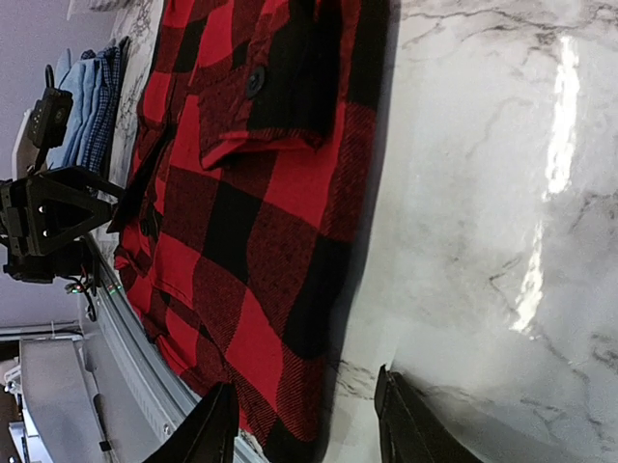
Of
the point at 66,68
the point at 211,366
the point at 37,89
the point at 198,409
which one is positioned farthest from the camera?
the point at 37,89

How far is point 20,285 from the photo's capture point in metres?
0.570

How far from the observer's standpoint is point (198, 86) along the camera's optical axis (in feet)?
0.511

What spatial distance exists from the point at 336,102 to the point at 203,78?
0.255 feet

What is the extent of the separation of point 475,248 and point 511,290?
1.5 cm

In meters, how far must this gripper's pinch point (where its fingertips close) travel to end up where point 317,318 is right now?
0.025

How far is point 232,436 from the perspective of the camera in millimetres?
84

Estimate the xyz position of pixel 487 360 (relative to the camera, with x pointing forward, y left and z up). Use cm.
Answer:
(7.4, -5.0, -3.5)

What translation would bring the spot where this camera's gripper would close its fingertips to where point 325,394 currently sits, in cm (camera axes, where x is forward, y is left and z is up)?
(2.1, -0.8, -1.0)

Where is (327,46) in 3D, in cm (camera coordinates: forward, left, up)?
(9.6, -0.9, 5.9)

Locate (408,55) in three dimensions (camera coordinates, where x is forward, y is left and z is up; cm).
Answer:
(9.2, -3.4, 5.5)

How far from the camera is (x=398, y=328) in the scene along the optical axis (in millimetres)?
95

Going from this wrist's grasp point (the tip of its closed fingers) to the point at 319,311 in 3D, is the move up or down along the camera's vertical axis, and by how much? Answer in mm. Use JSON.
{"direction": "up", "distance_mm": 26}

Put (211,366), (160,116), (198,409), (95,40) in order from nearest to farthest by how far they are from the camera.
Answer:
(198,409)
(211,366)
(160,116)
(95,40)

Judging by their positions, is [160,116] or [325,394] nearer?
[325,394]

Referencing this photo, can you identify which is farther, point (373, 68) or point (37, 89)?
point (37, 89)

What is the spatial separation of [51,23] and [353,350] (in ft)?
2.769

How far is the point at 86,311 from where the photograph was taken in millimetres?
529

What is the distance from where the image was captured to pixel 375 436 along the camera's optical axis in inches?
3.86

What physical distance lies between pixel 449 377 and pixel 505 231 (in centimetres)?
4.3

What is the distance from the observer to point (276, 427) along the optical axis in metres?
0.117

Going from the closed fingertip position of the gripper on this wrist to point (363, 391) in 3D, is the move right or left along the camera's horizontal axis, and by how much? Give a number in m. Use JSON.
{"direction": "right", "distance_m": 0.020}

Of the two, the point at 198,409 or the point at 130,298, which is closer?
the point at 198,409

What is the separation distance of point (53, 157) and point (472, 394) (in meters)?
0.518

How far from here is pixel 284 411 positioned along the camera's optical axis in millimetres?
112

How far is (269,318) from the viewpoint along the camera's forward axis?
0.115 meters

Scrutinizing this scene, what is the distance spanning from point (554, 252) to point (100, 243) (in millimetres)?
500
